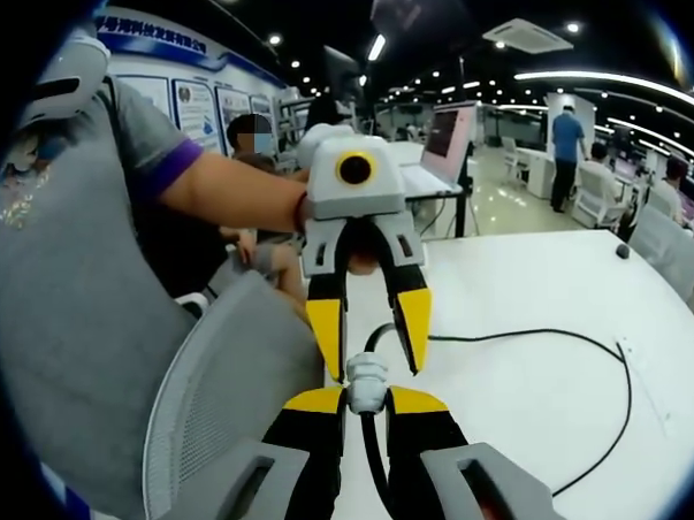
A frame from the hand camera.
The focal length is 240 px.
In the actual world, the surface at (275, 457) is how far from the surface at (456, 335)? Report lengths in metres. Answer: Straight line: 0.388m.
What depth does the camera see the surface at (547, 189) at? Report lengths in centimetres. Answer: The surface at (547, 189) sits about 274.8cm away.
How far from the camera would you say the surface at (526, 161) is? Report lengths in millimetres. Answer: The depth is 3075mm.
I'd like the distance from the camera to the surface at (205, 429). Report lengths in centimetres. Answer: It's 17.6cm away.
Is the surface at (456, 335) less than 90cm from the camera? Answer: Yes.
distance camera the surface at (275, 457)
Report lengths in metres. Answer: Approximately 0.047m.
